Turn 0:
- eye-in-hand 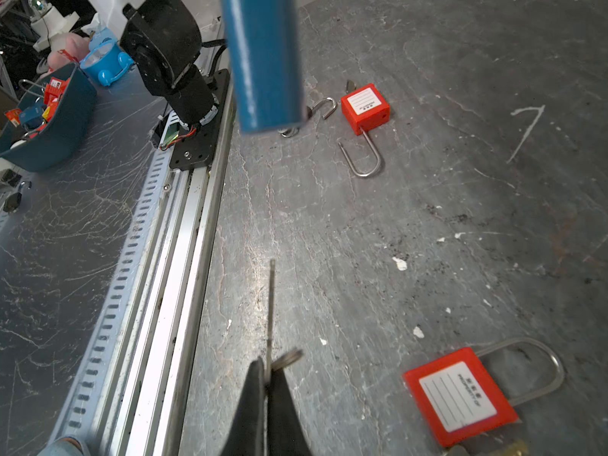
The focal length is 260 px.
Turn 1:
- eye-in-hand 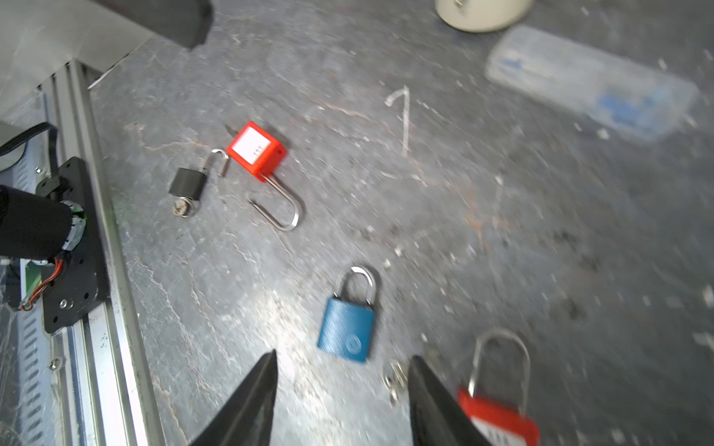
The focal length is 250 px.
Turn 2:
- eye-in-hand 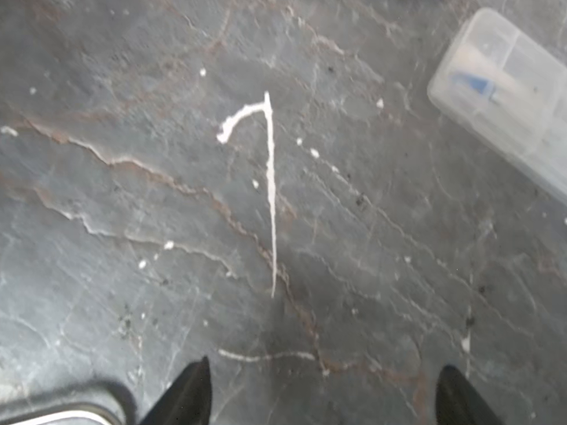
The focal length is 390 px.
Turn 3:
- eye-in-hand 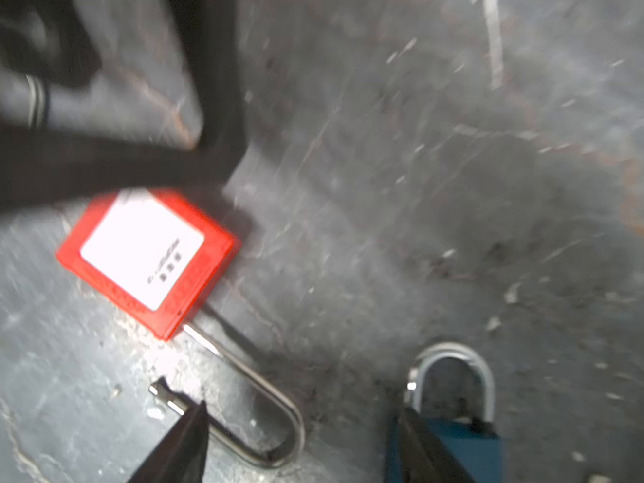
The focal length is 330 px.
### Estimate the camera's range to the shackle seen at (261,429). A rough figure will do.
12 centimetres.

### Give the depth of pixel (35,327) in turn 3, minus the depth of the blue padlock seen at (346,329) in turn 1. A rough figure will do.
-6 centimetres.

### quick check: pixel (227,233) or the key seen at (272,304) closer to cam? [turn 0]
The key seen at (272,304).

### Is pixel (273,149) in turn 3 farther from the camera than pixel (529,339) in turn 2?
Nope.

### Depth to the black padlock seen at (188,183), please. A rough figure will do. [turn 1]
26 centimetres.

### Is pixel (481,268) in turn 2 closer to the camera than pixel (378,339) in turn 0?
Yep.

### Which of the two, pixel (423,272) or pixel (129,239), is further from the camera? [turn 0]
Pixel (129,239).

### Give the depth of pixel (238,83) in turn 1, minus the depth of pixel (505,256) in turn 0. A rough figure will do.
8 centimetres.

